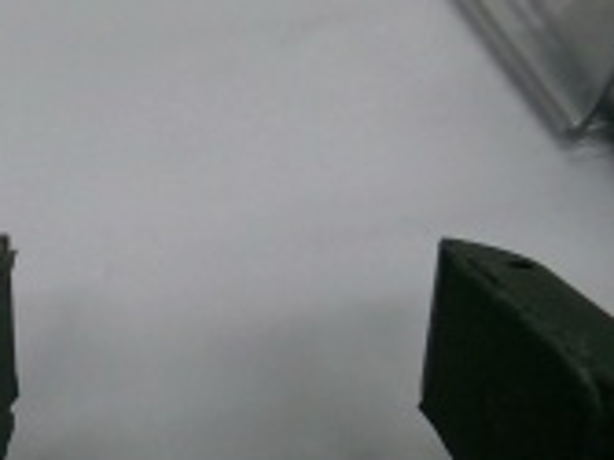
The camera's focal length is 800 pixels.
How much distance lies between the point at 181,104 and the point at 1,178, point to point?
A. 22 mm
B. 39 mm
B. 39 mm
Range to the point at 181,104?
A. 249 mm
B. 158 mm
B. 158 mm
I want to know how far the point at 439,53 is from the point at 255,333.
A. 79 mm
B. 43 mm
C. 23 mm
A. 79 mm
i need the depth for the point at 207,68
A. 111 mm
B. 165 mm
B. 165 mm
